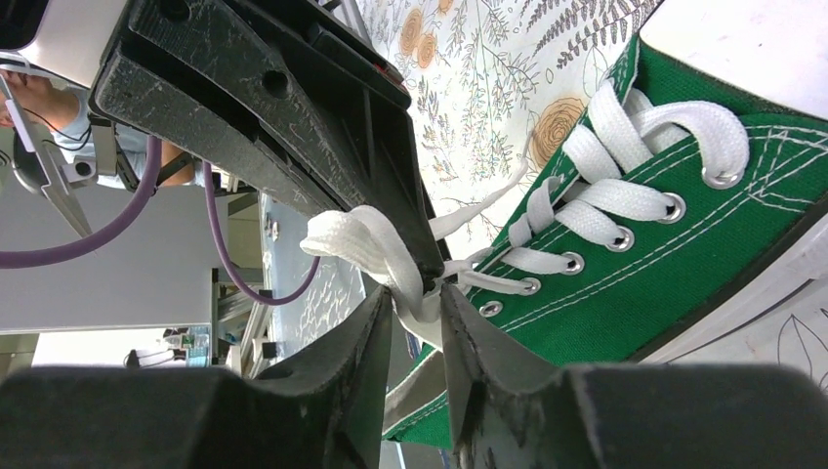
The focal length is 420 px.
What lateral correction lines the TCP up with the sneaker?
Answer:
7.7 cm right
